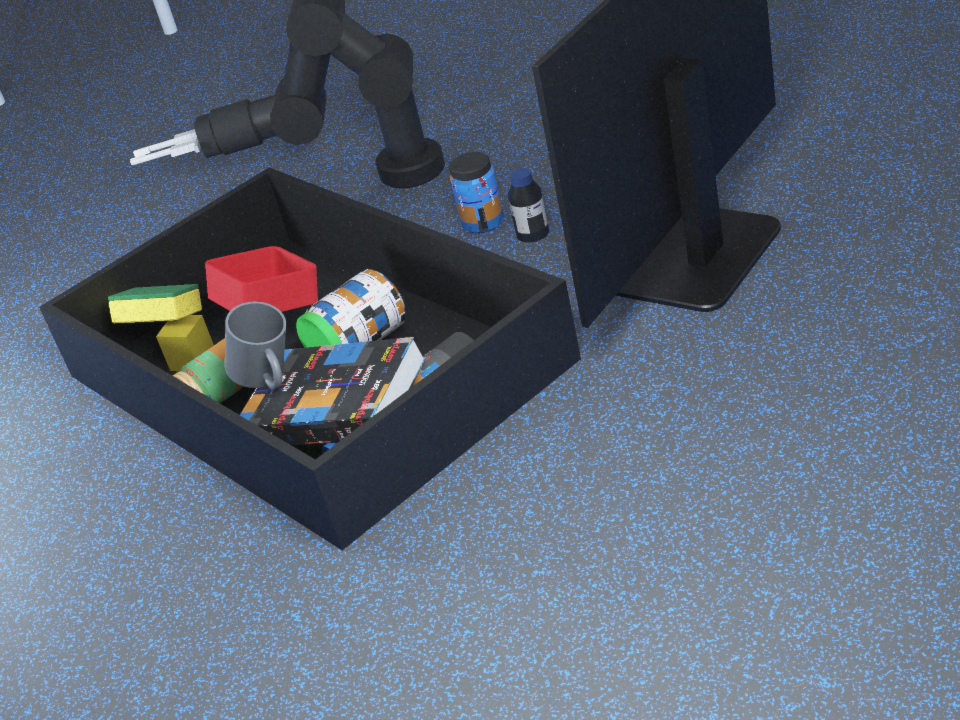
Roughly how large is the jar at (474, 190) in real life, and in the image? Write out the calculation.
Physical span ≈ 11.7 cm
Edges: (466, 153), (485, 232)
Span in the image = √((485 − 466)² + (232 − 153)²) = 81 px
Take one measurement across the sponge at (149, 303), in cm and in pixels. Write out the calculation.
Physical span ≈ 11.8 cm
Edges: (110, 306), (200, 301)
Span in the image = √((200 − 110)² + (306 − 301)²) = 90 px
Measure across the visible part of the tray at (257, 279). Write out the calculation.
Physical span ≈ 14.2 cm
Edges: (207, 282), (316, 277)
Span in the image = √((316 − 207)² + (282 − 277)²) = 109 px
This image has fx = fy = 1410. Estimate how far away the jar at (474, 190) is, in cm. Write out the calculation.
Distance from the camera = focal length × physical span ÷ span in the image = 1410 × 11.7 ÷ 81 = 203.7 cm
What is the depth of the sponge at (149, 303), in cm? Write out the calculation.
Distance from the camera = focal length × physical span ÷ span in the image = 1410 × 11.8 ÷ 90 = 184.9 cm
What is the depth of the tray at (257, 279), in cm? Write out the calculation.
Distance from the camera = focal length × physical span ÷ span in the image = 1410 × 14.2 ÷ 109 = 183.7 cm
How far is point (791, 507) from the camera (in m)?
1.49
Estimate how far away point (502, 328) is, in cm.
164.0
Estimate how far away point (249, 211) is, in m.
2.07
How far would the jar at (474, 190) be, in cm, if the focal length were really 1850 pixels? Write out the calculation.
Distance from the camera = focal length × physical span ÷ span in the image = 1850 × 11.7 ÷ 81 = 267.2 cm
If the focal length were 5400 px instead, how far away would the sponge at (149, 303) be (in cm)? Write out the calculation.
Distance from the camera = focal length × physical span ÷ span in the image = 5400 × 11.8 ÷ 90 = 708.0 cm
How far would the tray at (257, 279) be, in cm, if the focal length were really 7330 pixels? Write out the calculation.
Distance from the camera = focal length × physical span ÷ span in the image = 7330 × 14.2 ÷ 109 = 954.9 cm
